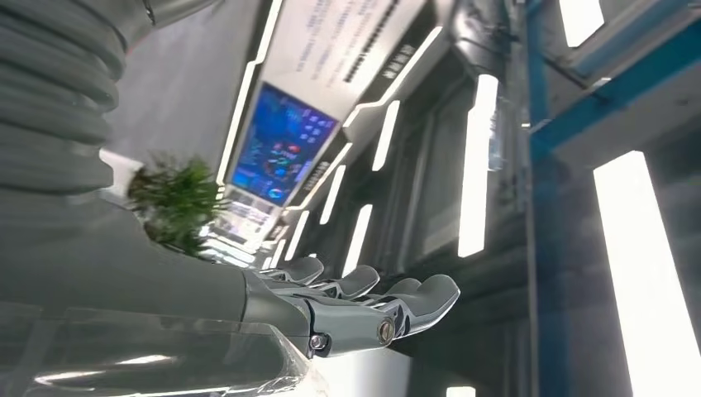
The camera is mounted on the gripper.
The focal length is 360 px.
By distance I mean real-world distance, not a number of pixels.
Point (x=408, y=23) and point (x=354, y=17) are 80 centimetres apart.
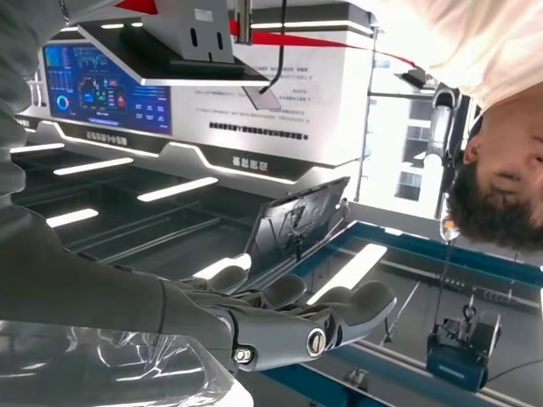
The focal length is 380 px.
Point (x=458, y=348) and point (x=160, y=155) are 630 centimetres apart.
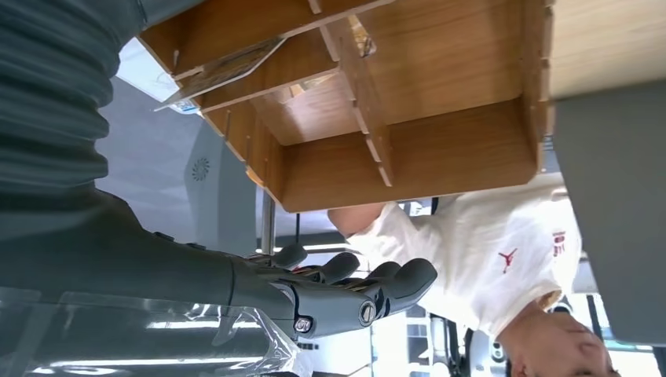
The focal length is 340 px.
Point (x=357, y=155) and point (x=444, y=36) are 11 centimetres apart.
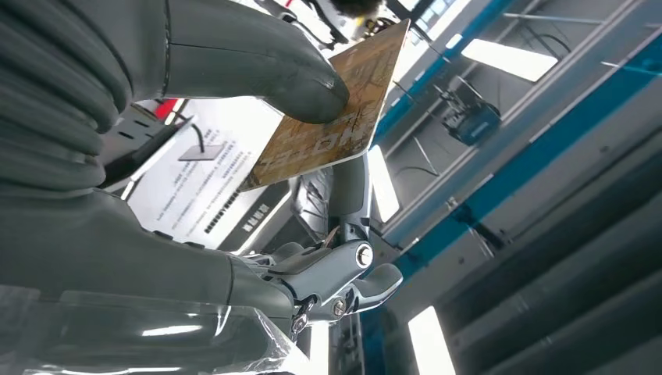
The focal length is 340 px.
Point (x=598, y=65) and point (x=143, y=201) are 630 centimetres apart.
